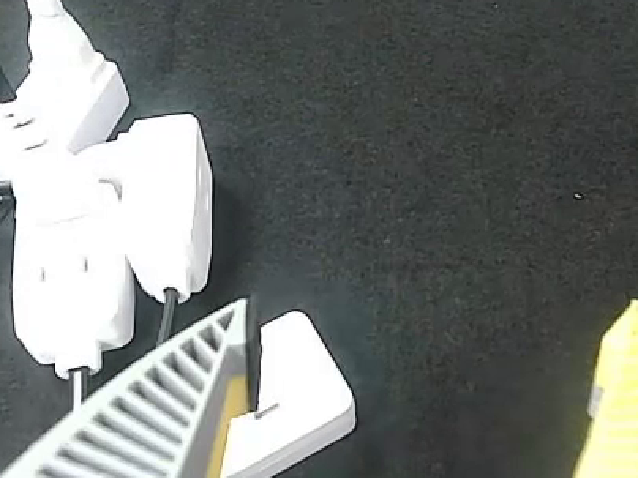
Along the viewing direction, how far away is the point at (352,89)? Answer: 25.0 cm
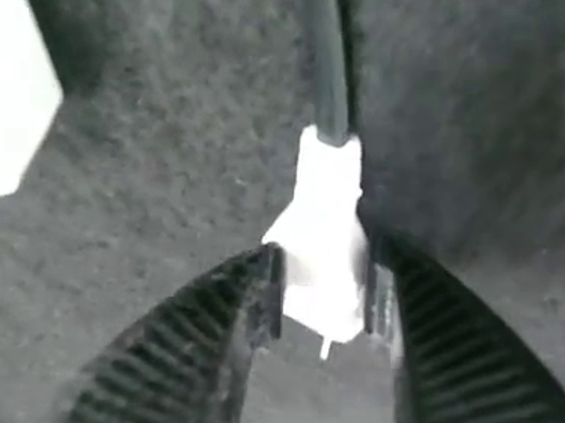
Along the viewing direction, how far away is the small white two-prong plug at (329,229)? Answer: 11.9 cm
